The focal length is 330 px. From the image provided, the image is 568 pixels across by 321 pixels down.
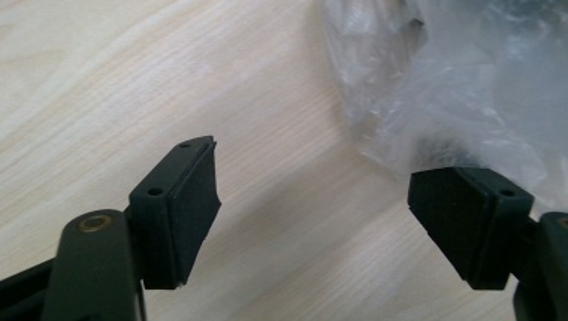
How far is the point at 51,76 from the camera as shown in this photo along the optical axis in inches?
5.38

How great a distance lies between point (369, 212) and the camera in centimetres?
13.7

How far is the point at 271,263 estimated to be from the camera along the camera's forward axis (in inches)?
5.27

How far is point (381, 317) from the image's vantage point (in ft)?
0.44

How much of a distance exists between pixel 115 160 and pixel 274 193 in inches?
2.62

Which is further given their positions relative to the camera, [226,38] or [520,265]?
[226,38]

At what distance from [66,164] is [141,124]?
0.112 ft

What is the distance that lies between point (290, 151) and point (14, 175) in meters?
0.11

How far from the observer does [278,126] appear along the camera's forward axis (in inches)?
5.44

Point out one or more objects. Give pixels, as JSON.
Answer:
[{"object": "bag", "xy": [482, 76]}]

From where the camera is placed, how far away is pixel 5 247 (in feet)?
0.43

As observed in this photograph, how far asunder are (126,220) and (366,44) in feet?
0.37

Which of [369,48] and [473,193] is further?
[369,48]

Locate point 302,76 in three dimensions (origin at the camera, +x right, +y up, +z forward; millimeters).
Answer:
(8, 36, 140)

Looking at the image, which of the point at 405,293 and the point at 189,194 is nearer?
the point at 189,194

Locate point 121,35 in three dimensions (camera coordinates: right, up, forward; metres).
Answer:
(-0.069, 0.053, 0.139)

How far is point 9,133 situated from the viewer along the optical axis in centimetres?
13.4

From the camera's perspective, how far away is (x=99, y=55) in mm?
138
